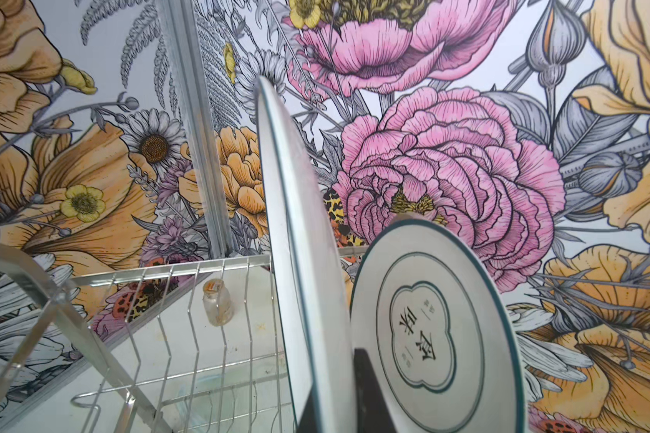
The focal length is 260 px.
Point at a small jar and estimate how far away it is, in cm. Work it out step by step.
Position in the image: (217, 297)
Edge pixels: (211, 279), (222, 324)
Apparent size = sqrt((222 - 211)^2 + (324 - 279)^2) = 46 px
Actual size: about 9.5 cm
Distance from the camera = focal length * actual size / apparent size = 260 * 9.5 / 46 = 53.7 cm
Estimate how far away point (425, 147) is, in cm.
36.6
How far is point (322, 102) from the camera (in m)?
0.410
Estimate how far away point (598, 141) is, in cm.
27.7
